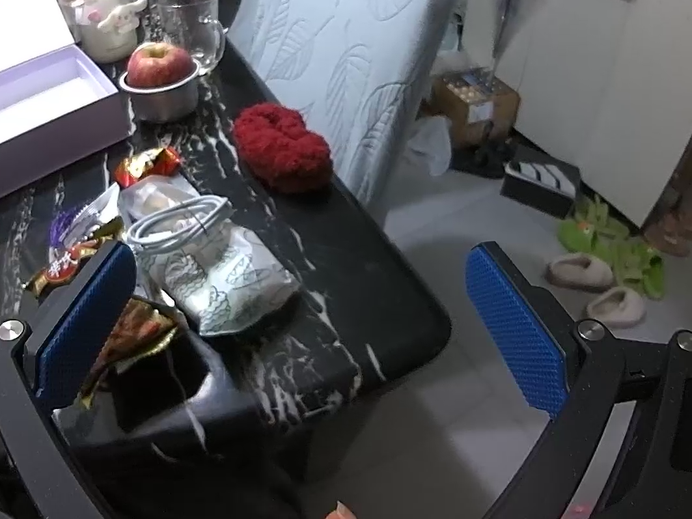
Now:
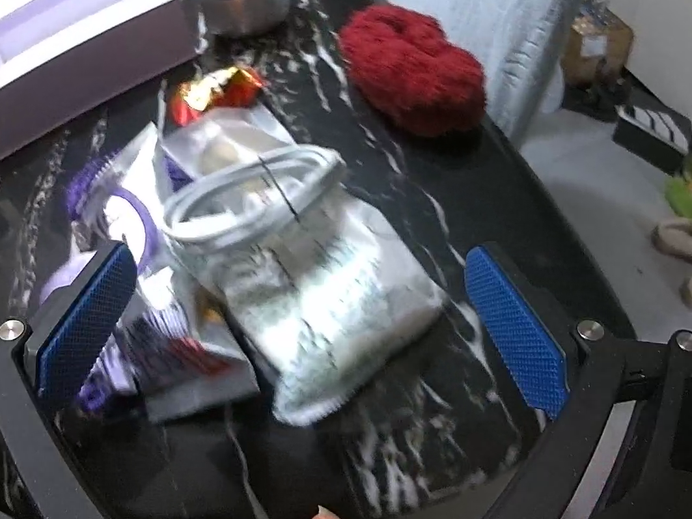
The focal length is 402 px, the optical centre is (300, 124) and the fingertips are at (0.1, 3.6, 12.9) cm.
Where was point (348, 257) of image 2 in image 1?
[235, 254]
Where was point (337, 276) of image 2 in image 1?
[229, 264]
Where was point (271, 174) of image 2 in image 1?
[189, 211]
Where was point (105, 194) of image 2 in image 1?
[84, 227]
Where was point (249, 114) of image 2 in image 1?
[171, 180]
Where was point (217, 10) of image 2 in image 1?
[144, 103]
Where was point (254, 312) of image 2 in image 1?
[184, 288]
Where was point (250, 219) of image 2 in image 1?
[179, 233]
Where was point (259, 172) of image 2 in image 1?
[182, 211]
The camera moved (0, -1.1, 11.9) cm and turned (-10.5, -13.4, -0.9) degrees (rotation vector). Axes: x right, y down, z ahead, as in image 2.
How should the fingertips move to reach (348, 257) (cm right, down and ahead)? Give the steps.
In image 1: (235, 254)
Lens distortion: small
With the camera's turn undone = (235, 254) rotated by (10.5, 13.4, 0.9) degrees = (329, 175)
Disparity in y = 175 - 257 = -82 px
Pixels from centre = 175 - 124 = 51 px
Depth = (focal length · move down - pixels from centre · move ahead) / disparity = (402 · (-1.1) - 51 · 11.9) / (-82) = (-442.2 - 606.9) / (-82) = -1049.1 / (-82) = 12.8 cm
Right of the camera ≈ 1.6 cm
Down from the camera ≈ 4.4 cm
Offset = (right, down, depth) - fingertips = (1.6, 4.4, 12.8) - (0.1, 3.6, 12.9) = (1.5, 0.8, -0.1) cm
If I closed now, would that point be between the fingertips? yes
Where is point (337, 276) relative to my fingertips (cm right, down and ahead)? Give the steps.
In image 1: (229, 264)
Lens distortion: small
With the camera's turn undone = (229, 264) rotated by (10.5, 13.4, 0.9) degrees = (324, 184)
Disparity in y = 184 - 276 = -92 px
Pixels from centre = 184 - 124 = 60 px
Depth = (focal length · move down - pixels from centre · move ahead) / disparity = (402 · (-1.1) - 60 · 11.9) / (-92) = (-442.2 - 714) / (-92) = -1156.2 / (-92) = 12.6 cm
Right of the camera ≈ 1.2 cm
Down from the camera ≈ 5.0 cm
Offset = (right, down, depth) - fingertips = (1.2, 5.0, 12.6) - (0.1, 3.6, 12.9) = (1.1, 1.4, -0.3) cm
If I closed now, would that point be between the fingertips? maybe
